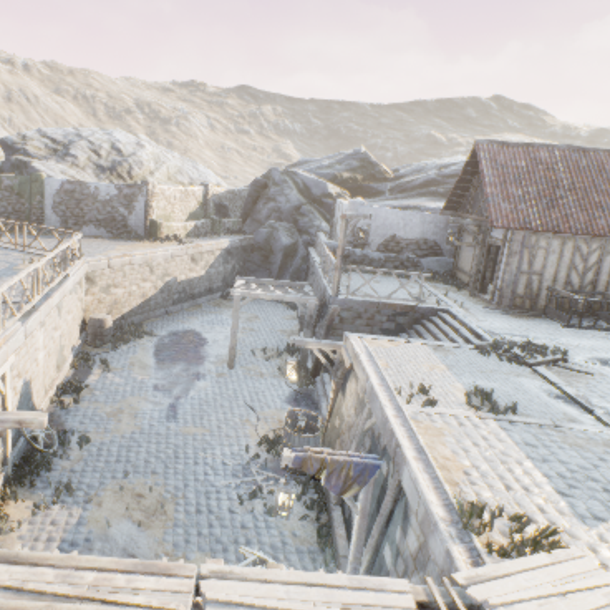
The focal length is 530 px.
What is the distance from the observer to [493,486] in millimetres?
8137

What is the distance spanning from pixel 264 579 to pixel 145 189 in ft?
86.7

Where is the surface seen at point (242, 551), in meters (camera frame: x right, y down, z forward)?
(-1.05, 3.95, 8.49)

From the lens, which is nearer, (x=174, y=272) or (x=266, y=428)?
(x=266, y=428)

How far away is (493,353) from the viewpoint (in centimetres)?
1495

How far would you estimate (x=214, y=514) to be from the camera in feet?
38.0

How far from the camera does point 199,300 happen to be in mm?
29392

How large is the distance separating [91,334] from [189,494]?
1107cm

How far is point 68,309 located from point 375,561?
13592mm

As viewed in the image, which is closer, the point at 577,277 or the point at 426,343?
the point at 426,343

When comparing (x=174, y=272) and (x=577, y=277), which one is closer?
(x=577, y=277)

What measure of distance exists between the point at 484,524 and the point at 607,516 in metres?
2.01

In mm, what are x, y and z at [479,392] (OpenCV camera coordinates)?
(3472, 1783, 11605)

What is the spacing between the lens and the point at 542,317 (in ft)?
65.8

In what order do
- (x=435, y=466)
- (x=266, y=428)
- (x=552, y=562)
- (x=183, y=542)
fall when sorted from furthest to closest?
(x=266, y=428) > (x=183, y=542) > (x=435, y=466) > (x=552, y=562)

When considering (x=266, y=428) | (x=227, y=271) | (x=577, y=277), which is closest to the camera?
(x=266, y=428)

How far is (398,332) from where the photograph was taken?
787 inches

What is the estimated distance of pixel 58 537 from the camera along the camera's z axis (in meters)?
10.00

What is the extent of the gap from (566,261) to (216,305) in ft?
55.5

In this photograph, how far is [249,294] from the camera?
1962cm

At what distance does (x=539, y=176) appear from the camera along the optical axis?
21.1 meters

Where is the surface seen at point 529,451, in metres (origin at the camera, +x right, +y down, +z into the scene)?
(3.59, 2.41, 9.43)

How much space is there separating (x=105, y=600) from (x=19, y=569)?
95cm
